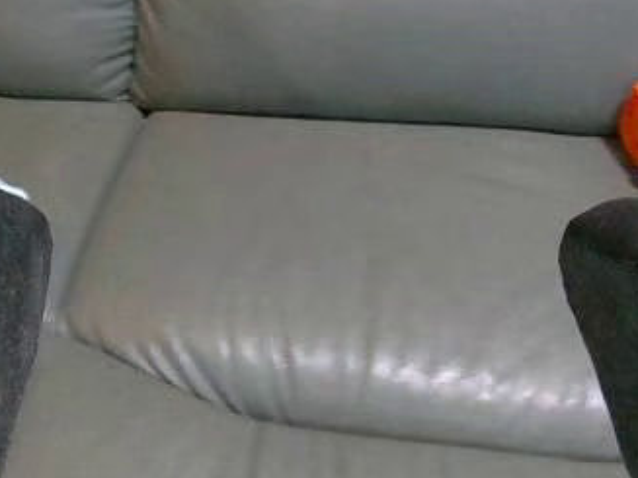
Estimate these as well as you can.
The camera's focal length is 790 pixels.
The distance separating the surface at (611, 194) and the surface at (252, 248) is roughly 31 cm.
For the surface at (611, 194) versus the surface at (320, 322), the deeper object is the surface at (611, 194).
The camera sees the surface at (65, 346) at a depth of 53 cm.
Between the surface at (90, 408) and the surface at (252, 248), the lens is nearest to the surface at (90, 408).
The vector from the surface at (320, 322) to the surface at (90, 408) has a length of 16 cm.
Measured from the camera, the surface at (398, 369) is 53 cm away.
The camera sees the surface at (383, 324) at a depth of 55 cm.
